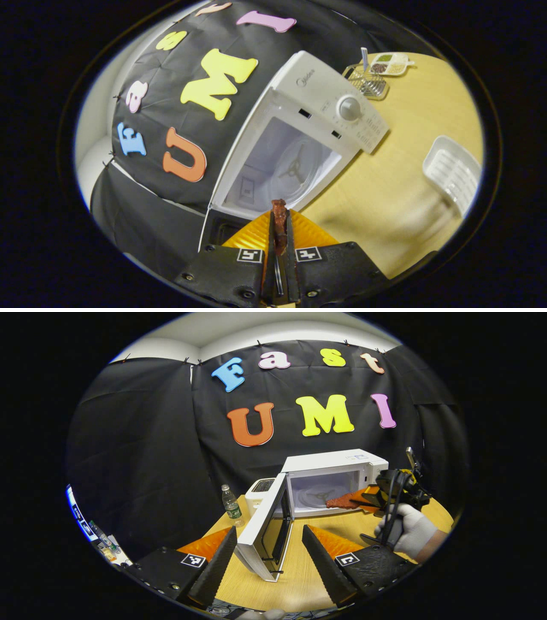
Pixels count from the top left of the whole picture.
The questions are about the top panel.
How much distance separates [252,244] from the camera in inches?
2.93

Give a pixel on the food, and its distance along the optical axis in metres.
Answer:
[279,222], 0.109 metres

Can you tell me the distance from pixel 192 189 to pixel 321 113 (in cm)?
86.4

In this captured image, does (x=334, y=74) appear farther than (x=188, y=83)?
No

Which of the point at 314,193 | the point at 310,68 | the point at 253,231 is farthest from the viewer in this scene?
the point at 314,193

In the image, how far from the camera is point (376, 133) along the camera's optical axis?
20.4cm

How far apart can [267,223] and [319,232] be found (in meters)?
0.047

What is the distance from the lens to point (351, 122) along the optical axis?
0.613 ft

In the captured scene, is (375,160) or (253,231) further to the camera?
(375,160)

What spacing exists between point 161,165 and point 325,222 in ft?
3.030

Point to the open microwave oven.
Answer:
(282,167)

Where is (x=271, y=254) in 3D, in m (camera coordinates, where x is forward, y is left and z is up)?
(0.064, 0.002, -0.067)

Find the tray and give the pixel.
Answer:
[453, 173]

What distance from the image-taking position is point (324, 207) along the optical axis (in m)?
0.315

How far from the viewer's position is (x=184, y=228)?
53.1 centimetres

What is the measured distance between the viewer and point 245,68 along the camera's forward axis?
0.463 m

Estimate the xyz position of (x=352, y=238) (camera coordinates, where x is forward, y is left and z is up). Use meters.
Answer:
(0.191, -0.154, -0.183)

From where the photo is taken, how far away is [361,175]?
259 mm

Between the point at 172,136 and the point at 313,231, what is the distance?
0.784 meters

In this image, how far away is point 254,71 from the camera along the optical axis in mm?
475
